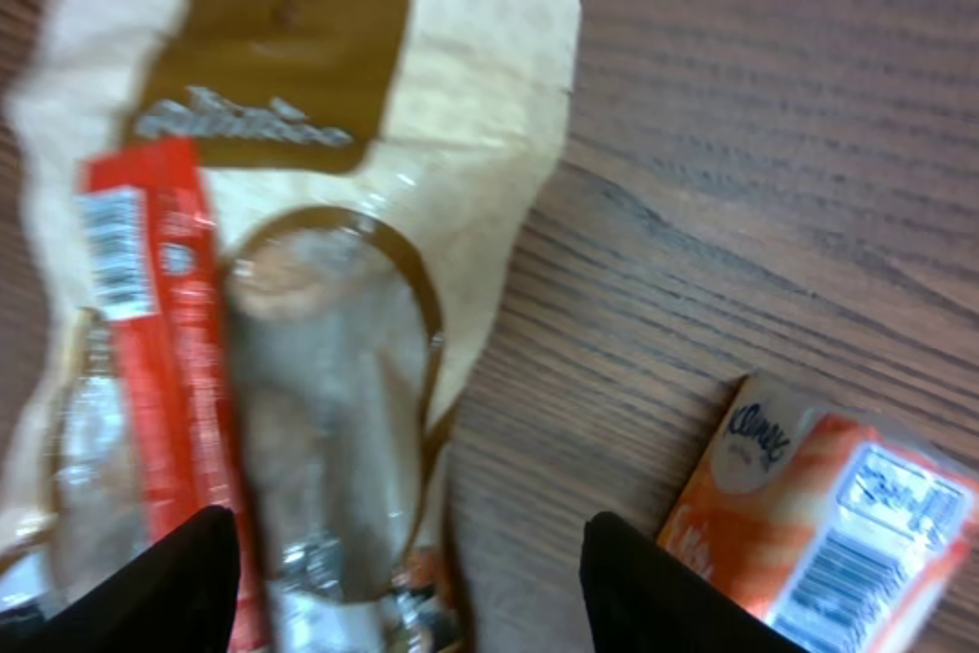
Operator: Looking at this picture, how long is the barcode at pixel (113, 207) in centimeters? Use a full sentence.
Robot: The estimate for the length of the barcode at pixel (113, 207) is 3cm.
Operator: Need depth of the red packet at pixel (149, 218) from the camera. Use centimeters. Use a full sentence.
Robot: The distance from the camera to the red packet at pixel (149, 218) is 14cm.
